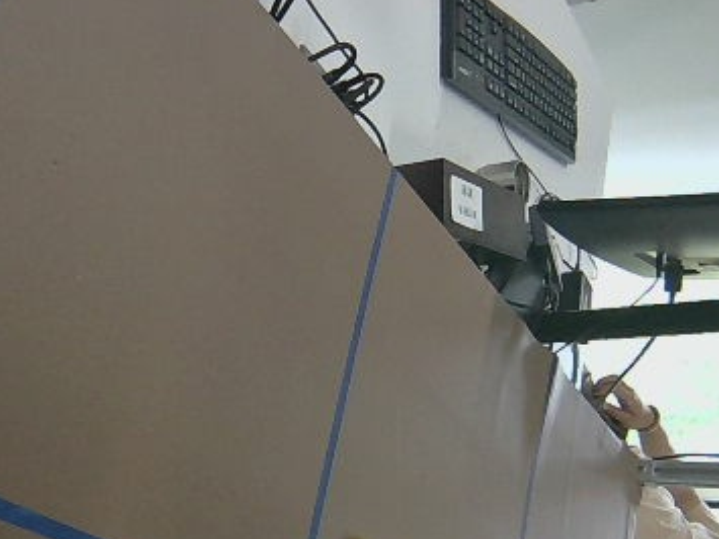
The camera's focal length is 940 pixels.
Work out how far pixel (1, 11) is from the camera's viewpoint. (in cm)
48.9

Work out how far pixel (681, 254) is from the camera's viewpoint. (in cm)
117.4

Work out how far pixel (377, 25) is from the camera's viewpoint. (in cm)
105.3

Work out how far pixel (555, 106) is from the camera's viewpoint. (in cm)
148.8

